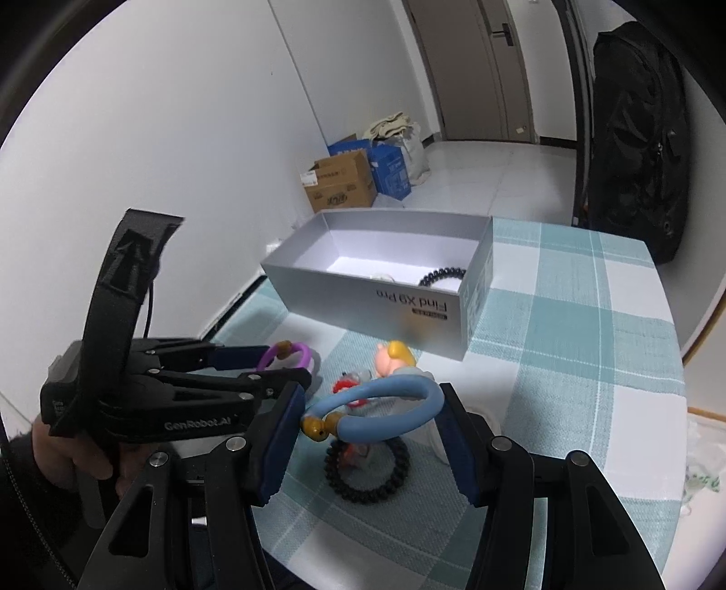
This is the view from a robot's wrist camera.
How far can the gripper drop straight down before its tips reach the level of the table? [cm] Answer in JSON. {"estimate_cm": 5.0}
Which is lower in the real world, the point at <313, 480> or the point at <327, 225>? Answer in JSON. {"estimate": "point at <313, 480>"}
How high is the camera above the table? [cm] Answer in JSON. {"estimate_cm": 16.3}
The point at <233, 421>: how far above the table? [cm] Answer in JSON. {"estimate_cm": 7.0}
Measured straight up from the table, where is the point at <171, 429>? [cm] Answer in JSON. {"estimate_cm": 9.0}
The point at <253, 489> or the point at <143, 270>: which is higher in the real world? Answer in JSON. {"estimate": "point at <143, 270>"}
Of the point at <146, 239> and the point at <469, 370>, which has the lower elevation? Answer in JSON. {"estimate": "point at <469, 370>"}
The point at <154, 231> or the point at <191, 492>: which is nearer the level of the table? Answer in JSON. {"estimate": "point at <191, 492>"}
